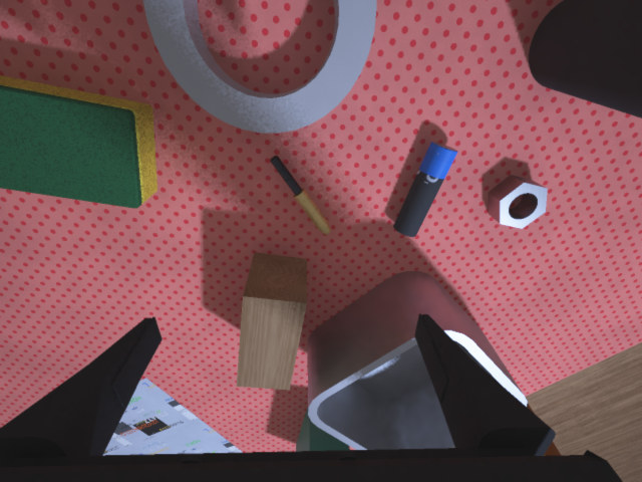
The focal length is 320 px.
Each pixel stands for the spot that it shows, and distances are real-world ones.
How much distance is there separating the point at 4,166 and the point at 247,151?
136 mm

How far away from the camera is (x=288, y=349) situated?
233 millimetres

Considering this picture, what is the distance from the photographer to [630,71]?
126 mm

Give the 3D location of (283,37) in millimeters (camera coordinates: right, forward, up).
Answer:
(-22, 182, 117)

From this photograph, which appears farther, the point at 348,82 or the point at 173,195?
the point at 173,195

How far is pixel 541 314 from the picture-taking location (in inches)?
11.86

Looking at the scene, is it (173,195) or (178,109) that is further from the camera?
(173,195)

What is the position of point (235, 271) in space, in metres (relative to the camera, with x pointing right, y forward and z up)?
(-0.071, 0.261, -0.025)

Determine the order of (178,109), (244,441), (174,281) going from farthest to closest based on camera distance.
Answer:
(244,441) → (174,281) → (178,109)

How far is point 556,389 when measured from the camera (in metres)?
1.608

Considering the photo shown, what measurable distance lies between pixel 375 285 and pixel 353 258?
35 mm

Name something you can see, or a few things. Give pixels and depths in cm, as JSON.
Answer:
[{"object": "nut", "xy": [524, 208], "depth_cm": 23.5}, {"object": "battery", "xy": [424, 188], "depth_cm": 21.3}, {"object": "plug", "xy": [302, 197], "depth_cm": 22.1}, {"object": "block", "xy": [272, 320], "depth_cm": 21.8}, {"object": "sponge", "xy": [75, 144], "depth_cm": 17.7}, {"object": "bin", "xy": [398, 385], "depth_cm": 34.0}]

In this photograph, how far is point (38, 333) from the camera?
28.6 centimetres

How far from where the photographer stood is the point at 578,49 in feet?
0.495

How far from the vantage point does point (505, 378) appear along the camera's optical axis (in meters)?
0.237

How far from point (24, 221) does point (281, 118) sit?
8.17 inches

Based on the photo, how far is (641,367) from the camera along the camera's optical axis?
1.549 m

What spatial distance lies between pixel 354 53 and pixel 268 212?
0.118 metres
